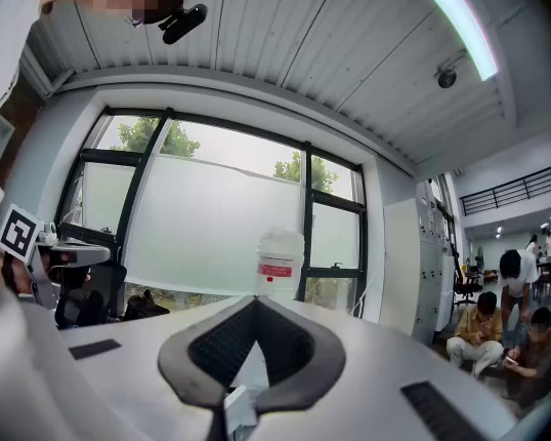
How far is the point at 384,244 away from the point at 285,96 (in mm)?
1918

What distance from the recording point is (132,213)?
1009 mm

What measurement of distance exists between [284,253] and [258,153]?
4.062ft

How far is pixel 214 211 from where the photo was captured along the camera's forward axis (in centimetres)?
133.1

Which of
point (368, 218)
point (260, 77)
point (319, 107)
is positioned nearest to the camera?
point (260, 77)

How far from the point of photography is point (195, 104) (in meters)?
1.219

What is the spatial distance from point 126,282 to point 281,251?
4.485 ft

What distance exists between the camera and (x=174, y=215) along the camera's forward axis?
1195 millimetres

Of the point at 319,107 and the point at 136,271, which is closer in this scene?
the point at 136,271

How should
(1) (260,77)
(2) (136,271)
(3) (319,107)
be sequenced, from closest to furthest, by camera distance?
(2) (136,271), (1) (260,77), (3) (319,107)

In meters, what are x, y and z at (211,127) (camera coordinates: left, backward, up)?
(0.695, -1.463, 1.032)

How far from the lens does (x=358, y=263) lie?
1.798 metres

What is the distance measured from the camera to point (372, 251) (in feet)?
5.665

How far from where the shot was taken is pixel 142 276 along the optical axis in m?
1.014

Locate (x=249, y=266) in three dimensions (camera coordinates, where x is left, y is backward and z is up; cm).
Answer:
(23.4, -137.1, -41.9)

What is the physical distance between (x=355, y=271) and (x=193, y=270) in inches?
69.65

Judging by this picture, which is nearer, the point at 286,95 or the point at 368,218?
the point at 286,95

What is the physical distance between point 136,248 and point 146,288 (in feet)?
1.181

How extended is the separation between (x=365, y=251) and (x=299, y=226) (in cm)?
95.6

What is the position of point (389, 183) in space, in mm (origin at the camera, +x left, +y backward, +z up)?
(-1592, -1882, 503)

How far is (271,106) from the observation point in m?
1.377

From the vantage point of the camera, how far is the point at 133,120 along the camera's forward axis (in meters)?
1.111
